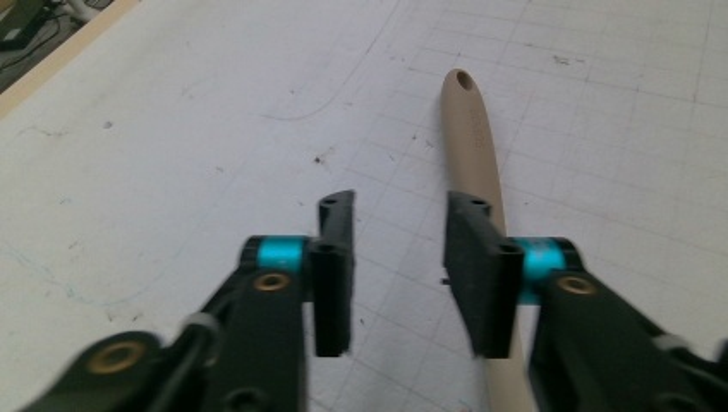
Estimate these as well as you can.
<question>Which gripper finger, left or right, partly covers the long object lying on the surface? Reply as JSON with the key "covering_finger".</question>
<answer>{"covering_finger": "right"}</answer>
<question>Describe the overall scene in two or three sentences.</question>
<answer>A black two-fingered gripper with bright blue bands reaches over a pale, marked work surface. A long beige object with a hole at its rounded end lies on the surface, partly hidden behind the right finger. Faint grid lines, scribbles and small specks cover the surface.</answer>
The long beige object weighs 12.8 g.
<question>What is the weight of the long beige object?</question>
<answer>12.8 g</answer>
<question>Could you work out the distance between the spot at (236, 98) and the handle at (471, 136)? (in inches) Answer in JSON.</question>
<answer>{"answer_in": 6}</answer>
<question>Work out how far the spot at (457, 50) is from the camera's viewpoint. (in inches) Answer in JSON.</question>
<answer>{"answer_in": 9}</answer>
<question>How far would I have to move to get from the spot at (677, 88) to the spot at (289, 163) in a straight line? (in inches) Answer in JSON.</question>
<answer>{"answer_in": 8}</answer>
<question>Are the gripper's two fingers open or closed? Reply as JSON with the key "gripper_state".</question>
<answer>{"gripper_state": "open"}</answer>
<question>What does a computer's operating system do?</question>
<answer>It manages the computer's hardware and lets other programs run on it.</answer>
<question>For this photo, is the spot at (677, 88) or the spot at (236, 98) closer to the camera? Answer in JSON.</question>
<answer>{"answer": "spot at (677, 88)"}</answer>
